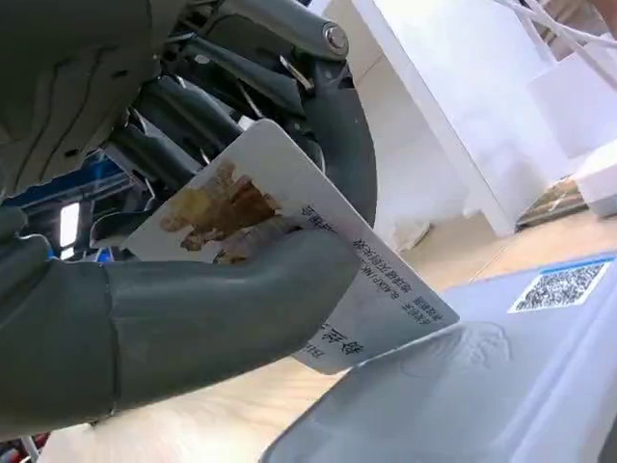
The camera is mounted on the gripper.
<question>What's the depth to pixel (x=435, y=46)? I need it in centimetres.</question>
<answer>31.2</answer>
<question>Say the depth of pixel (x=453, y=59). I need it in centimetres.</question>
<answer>31.8</answer>
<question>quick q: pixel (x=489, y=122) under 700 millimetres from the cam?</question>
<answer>Yes</answer>
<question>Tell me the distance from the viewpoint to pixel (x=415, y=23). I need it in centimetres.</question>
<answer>31.0</answer>
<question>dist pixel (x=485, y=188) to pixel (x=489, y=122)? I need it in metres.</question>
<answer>0.058</answer>
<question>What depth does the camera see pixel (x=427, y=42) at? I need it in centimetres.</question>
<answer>30.9</answer>
